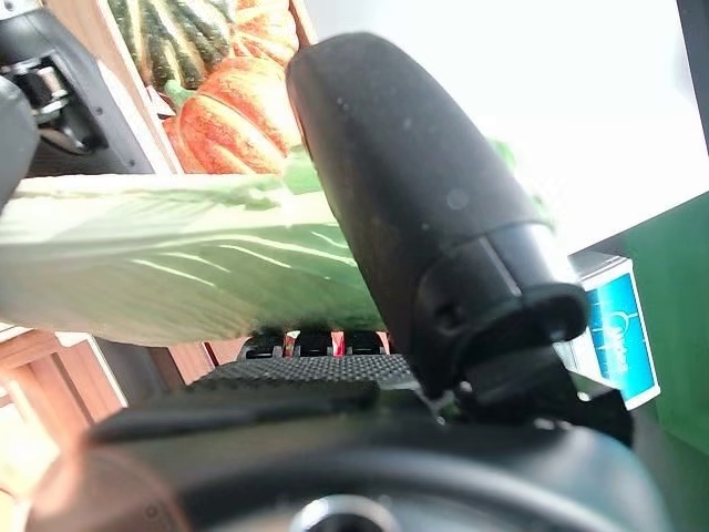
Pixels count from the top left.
Q: How far does the camera sit from point <515, 411>?
A: 59 millimeters
Q: How far does the camera sit from point <547, 288>?
A: 56 millimeters
Q: How far does the camera sit from point <484, 276>?
A: 55 millimeters
Q: How far does the camera sit from point <504, 409>?
A: 59 millimeters
Q: How far does the camera sit from point <480, 261>?
A: 56 millimeters
Q: How far does the camera sit from point <544, 400>?
A: 59 millimeters
